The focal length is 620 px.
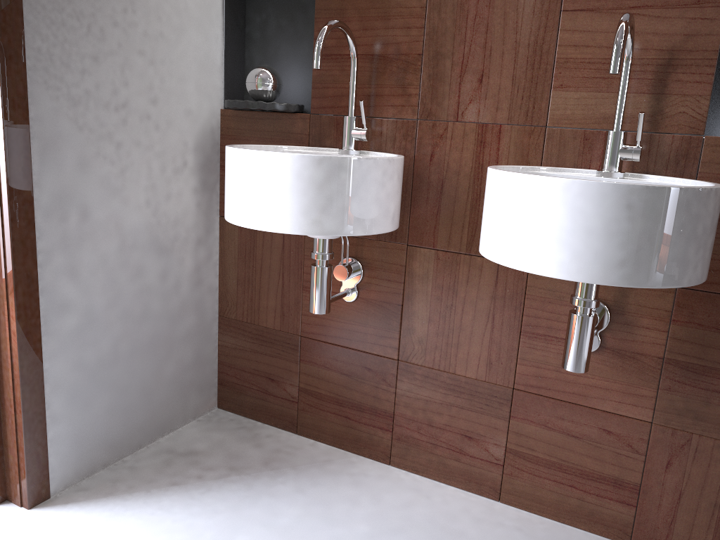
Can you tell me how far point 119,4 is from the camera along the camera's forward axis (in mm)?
1470

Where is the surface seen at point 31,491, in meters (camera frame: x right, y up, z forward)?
(-0.77, -0.52, 1.47)

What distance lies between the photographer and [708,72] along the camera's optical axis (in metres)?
1.24

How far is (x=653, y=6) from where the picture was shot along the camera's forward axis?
4.16 feet

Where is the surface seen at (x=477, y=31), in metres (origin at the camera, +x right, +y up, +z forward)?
(0.27, 0.55, 1.44)

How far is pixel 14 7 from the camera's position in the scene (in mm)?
1254

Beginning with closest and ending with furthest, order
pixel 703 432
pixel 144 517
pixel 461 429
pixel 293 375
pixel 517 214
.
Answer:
pixel 517 214 < pixel 703 432 < pixel 144 517 < pixel 461 429 < pixel 293 375

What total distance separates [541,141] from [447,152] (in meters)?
0.23

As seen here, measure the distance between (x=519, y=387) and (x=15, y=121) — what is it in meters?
1.28

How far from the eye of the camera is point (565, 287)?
56.9 inches

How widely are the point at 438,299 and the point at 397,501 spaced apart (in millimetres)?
529

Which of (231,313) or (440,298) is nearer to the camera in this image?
(440,298)

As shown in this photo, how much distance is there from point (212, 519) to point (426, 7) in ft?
4.34

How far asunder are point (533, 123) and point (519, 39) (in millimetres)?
190

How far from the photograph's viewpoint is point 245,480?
1647 mm

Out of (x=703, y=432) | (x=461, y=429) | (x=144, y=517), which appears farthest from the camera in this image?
(x=461, y=429)

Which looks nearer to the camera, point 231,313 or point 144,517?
point 144,517

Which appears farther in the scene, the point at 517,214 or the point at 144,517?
the point at 144,517

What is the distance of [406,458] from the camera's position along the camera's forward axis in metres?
1.73

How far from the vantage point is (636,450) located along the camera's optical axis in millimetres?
1432

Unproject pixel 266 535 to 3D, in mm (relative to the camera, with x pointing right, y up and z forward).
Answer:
(-216, -611, 1435)

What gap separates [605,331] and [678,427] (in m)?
0.26

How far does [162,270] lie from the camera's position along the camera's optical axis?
5.67ft
